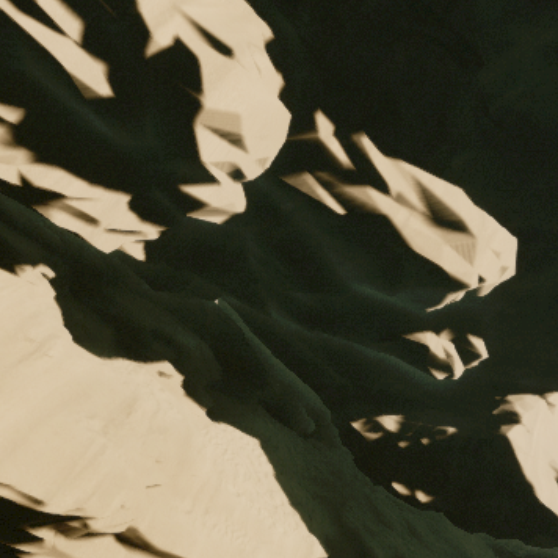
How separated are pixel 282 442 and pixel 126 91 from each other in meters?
14.5

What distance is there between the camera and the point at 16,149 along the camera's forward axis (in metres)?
10.9

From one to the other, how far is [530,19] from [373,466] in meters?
15.0

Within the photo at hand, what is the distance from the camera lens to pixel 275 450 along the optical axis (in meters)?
19.3

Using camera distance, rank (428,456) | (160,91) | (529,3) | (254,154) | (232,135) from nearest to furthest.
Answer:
(160,91) < (232,135) < (254,154) < (529,3) < (428,456)

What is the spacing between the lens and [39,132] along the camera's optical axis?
11.1m

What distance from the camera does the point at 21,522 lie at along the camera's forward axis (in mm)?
10622

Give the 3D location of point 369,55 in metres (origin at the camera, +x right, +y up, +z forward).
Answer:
(2.59, 6.08, 14.41)

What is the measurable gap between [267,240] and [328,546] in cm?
1030

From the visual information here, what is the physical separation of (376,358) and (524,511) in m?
7.68

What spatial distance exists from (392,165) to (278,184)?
314 centimetres

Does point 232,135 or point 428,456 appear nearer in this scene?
point 232,135

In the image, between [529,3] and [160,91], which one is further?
[529,3]

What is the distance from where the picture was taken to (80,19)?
9851 millimetres

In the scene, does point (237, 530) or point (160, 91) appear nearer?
point (160, 91)

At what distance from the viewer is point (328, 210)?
13.5 m

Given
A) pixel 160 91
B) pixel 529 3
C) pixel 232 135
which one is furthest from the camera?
pixel 529 3

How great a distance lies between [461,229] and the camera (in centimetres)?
1292

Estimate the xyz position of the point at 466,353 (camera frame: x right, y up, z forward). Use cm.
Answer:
(664, -266, 1684)

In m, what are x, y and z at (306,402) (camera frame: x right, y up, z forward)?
(1.74, -7.38, 29.07)

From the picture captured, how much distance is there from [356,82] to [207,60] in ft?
18.6

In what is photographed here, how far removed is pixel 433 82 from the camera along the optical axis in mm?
13749

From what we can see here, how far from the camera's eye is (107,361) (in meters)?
14.3
